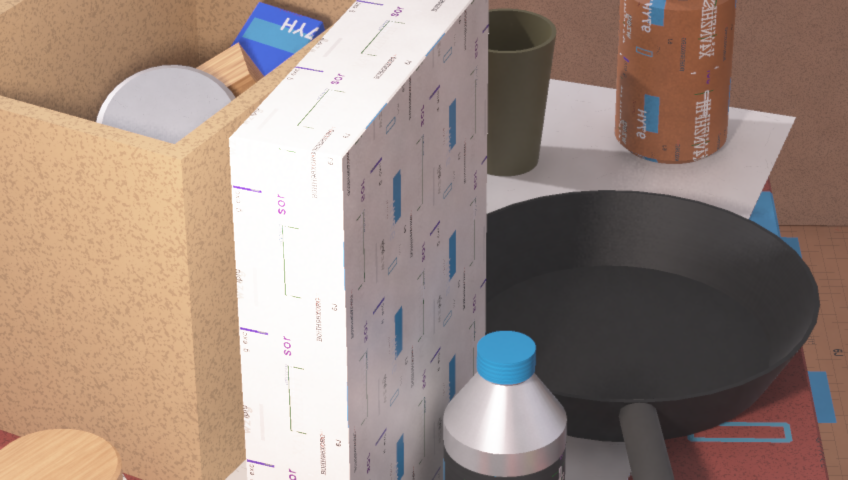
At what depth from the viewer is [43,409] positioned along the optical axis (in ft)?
4.57

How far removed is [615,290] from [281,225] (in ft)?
1.58

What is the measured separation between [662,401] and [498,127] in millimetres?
342

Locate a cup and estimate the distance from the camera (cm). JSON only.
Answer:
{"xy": [517, 88], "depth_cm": 163.1}

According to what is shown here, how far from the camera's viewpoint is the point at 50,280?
133.9 cm

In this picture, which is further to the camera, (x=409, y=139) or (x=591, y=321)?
(x=591, y=321)

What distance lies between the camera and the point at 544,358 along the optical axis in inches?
58.03

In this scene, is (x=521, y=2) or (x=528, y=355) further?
(x=521, y=2)

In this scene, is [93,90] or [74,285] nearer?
[74,285]

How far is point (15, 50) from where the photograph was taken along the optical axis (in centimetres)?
141.6

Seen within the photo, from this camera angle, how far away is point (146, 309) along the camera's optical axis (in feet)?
4.30

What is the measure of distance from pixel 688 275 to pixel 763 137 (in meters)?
0.21

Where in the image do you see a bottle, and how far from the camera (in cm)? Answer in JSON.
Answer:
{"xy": [504, 418], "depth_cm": 122.8}

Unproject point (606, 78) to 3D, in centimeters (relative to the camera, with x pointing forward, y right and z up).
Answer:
(303.5, 22.9, 20.3)

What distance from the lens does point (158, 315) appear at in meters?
1.31

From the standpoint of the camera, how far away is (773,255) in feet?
4.96

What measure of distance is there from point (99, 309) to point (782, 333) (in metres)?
0.42

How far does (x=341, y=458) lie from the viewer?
115.4 centimetres

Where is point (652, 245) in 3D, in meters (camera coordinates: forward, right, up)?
(1.562, 0.148, -0.004)
